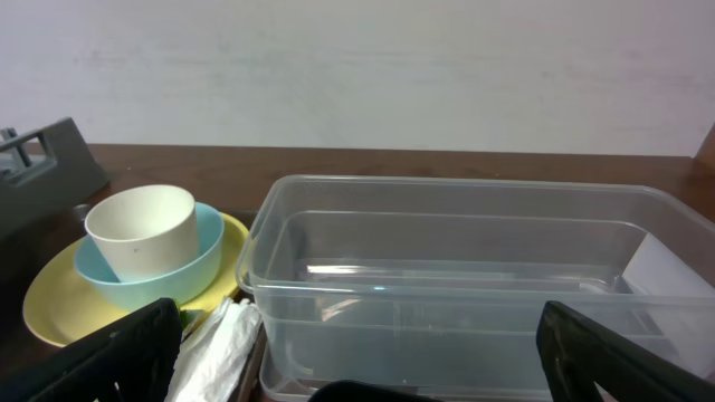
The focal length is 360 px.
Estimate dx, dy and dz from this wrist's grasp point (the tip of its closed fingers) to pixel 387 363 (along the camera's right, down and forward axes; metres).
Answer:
(0.022, 0.074, 0.145)

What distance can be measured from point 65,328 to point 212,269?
0.388 ft

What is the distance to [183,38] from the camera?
0.536 meters

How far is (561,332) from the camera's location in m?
0.085

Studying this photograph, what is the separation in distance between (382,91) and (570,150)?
0.330 metres

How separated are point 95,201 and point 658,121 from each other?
831 mm

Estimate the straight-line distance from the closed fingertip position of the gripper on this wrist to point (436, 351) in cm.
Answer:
15.9

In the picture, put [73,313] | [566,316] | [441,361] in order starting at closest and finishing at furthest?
[566,316] < [441,361] < [73,313]

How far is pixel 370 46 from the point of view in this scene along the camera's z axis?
0.529 meters

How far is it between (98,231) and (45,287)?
9.9 centimetres

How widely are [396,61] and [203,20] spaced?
0.286 meters

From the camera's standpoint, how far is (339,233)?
0.338m

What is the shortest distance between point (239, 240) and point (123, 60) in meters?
0.397

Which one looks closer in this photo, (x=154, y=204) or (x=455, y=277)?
(x=154, y=204)

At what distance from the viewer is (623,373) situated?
2.59 inches

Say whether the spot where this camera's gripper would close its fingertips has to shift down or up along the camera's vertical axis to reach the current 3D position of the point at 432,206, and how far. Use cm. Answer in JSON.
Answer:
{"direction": "up", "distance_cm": 2.9}

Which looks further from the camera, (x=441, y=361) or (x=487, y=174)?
(x=487, y=174)

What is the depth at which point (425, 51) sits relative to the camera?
52.9 cm

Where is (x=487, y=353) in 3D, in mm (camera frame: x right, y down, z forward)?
(85, 98, 230)

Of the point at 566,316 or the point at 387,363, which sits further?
the point at 387,363

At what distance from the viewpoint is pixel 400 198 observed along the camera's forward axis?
1.039 feet

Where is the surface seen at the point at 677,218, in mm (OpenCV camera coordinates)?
(245, 14, 272)

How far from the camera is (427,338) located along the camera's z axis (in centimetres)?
22.5

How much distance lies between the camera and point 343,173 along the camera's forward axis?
1.756 feet

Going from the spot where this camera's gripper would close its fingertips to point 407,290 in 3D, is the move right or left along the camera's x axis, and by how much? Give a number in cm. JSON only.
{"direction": "right", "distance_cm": 3.0}

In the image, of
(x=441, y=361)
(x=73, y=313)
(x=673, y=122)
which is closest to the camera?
(x=441, y=361)

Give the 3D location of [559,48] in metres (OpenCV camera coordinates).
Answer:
(0.295, -0.218, 0.518)
